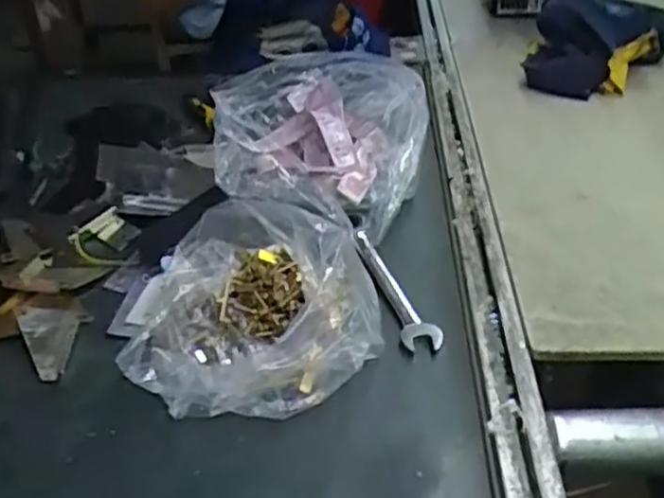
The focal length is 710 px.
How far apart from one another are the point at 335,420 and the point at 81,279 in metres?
0.296

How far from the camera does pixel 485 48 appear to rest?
1.110 metres

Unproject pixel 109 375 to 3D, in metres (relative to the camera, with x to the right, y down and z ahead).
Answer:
(-0.177, 0.100, 0.567)

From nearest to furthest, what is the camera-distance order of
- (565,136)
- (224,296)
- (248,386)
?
1. (248,386)
2. (224,296)
3. (565,136)

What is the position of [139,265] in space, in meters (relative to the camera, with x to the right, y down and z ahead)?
(-0.183, 0.016, 0.681)

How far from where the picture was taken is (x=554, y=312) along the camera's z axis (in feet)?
1.990

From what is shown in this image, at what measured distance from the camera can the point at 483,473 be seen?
47.7cm

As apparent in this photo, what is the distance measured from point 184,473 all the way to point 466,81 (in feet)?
2.408

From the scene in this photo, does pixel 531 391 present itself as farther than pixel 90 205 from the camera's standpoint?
No

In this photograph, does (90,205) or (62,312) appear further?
(90,205)

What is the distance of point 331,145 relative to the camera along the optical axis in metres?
0.712

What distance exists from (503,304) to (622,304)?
100mm

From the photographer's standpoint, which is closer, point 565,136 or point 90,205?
point 90,205

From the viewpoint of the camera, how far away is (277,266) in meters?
0.604

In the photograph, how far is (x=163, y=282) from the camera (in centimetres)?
63.3

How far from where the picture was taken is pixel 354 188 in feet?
2.313

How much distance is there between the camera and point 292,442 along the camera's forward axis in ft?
1.681

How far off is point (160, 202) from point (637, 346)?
480 mm

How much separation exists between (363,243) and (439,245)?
74 millimetres

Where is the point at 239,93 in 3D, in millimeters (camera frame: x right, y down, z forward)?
(-99, -166, 761)

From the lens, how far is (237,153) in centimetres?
73.1

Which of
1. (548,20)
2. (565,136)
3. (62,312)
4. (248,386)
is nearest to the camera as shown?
(248,386)

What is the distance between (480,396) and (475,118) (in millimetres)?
486
